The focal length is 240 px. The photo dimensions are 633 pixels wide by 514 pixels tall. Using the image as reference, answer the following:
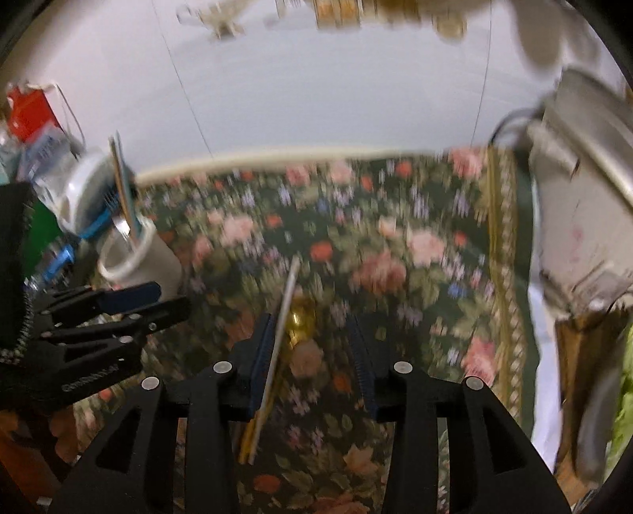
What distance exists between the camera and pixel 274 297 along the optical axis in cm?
27.8

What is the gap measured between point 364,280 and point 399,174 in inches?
6.20

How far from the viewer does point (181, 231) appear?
14.30 inches

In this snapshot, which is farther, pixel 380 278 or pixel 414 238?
pixel 414 238

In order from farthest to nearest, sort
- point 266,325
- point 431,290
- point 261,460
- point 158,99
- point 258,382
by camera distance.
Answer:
point 158,99
point 431,290
point 261,460
point 266,325
point 258,382

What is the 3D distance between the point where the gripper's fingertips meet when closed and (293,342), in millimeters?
127

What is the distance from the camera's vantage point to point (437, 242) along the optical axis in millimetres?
288

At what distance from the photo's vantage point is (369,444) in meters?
0.174

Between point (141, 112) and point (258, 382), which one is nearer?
point (258, 382)

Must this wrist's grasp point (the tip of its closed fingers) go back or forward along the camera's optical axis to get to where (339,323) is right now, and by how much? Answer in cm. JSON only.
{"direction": "forward", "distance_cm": 11.6}

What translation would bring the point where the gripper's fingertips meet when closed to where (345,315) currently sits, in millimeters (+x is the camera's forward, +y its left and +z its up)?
(121, -37, -20)

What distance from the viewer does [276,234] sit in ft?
1.078

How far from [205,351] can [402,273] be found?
24.7 centimetres

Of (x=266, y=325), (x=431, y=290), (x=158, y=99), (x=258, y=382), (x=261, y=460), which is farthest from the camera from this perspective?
(x=158, y=99)

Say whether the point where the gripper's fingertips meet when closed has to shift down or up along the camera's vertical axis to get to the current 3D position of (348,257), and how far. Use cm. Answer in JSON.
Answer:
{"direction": "up", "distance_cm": 4.1}

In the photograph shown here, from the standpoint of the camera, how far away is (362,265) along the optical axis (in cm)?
28.4

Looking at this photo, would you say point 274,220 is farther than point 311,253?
Yes

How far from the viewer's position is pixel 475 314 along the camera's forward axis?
0.226 meters

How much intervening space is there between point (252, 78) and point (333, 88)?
4.48 inches

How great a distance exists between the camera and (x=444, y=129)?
0.918ft

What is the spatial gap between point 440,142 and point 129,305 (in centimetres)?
42.9

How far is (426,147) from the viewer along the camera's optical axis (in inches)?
12.34

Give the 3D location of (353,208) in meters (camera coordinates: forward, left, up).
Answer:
(0.336, -0.063, 0.075)

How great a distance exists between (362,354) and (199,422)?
63 millimetres

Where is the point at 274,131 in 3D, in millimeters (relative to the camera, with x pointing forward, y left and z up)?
(340, 54, 202)

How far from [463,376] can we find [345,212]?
10.11 inches

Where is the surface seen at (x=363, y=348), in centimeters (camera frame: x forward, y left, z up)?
(8.9, -2.1, -3.3)
